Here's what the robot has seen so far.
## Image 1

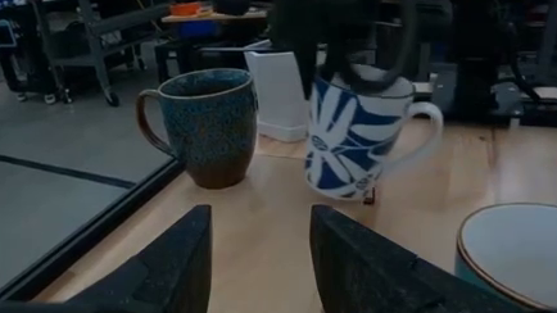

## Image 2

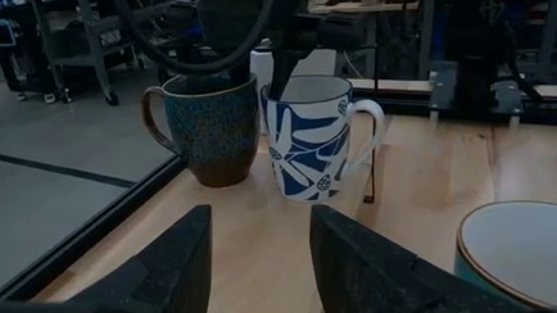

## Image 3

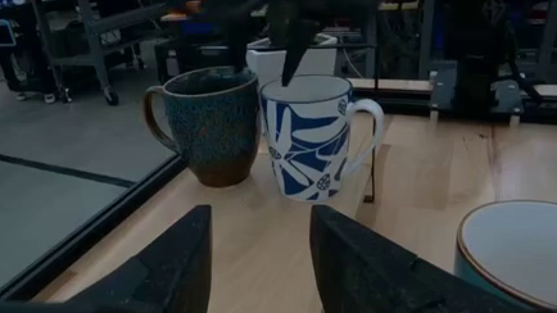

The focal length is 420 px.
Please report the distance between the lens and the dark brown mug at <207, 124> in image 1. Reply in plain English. 400 millimeters, roughly.
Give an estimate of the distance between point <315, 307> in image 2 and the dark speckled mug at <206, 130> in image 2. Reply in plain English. Somewhere around 194 millimeters.
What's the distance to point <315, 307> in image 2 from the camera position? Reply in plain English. Maybe 305 millimeters.
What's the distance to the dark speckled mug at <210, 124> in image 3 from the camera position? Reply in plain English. It's 401 millimeters away.
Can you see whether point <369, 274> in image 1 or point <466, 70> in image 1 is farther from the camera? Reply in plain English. Point <466, 70> in image 1, it's more distant.
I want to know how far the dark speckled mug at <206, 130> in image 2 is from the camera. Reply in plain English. About 404 millimeters from the camera.
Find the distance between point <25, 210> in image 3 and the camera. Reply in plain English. Somewhere near 2032 millimeters.
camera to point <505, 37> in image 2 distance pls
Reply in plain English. That's 635 millimeters.
